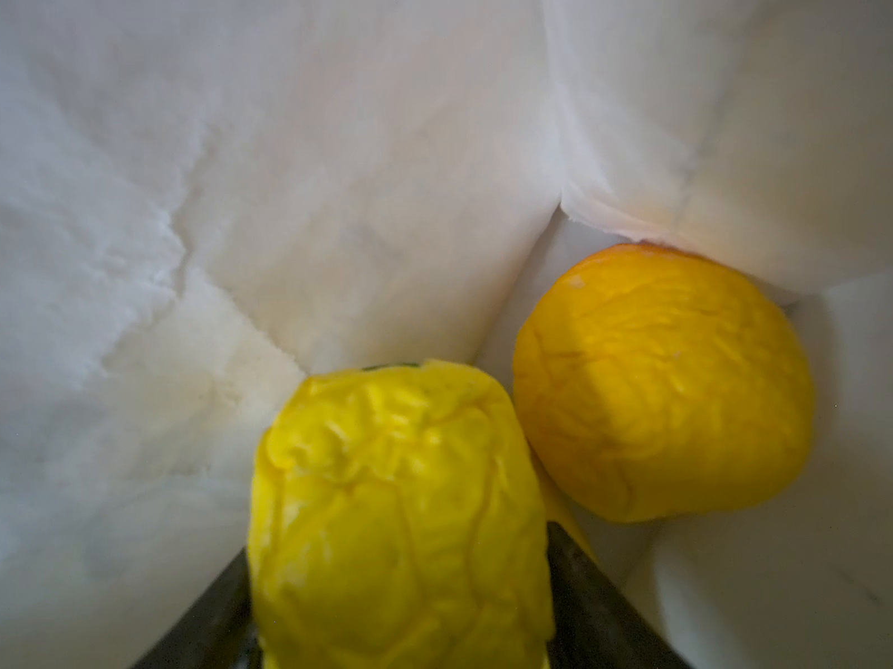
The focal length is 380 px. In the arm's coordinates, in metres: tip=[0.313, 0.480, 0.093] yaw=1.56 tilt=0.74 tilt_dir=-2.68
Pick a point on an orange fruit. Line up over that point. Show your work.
Orange fruit: at (659, 388)
Spot straight below the gripper: (407, 544)
Offset right in the image ≈ 0.059 m
Offset up in the image ≈ 0.036 m
Image right, in the arm's axes = (cos(yaw), sin(yaw)) = (cos(1.56), sin(1.56)) = (0.011, 1.000)
Image up, in the arm's axes = (-sin(yaw), cos(yaw)) = (-1.000, 0.011)
Move = offset right * image right + offset up * image up = 0.059 * (0.011, 1.000) + 0.036 * (-1.000, 0.011) = (-0.035, 0.059) m
Target = tip + move = (0.313, 0.480) + (-0.035, 0.059) = (0.278, 0.539) m
Distance to move = sqrt((-0.035)^2 + 0.059^2) = 0.069 m
Lined up already (within 0.02 m)? 0.069 >= 0.02, so no
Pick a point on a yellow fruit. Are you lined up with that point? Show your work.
Yellow fruit: at (398, 509)
Spot straight below the gripper: (407, 544)
Offset right in the image ≈ 0.013 m, after correcting for the viewing angle (in raw pixels, the point is left of the landing spot)
Offset up in the image ≈ 0.016 m
Image right, in the arm's axes = (cos(yaw), sin(yaw)) = (cos(1.56), sin(1.56)) = (0.011, 1.000)
Image up, in the arm's axes = (-sin(yaw), cos(yaw)) = (-1.000, 0.011)
Move = offset right * image right + offset up * image up = 0.013 * (0.011, 1.000) + 0.016 * (-1.000, 0.011) = (-0.016, 0.013) m
Target = tip + move = (0.313, 0.480) + (-0.016, 0.013) = (0.297, 0.493) m
Distance to move = sqrt((-0.016)^2 + 0.013^2) = 0.021 m
Lined up (within 0.02 m)? 0.021 >= 0.02, so no
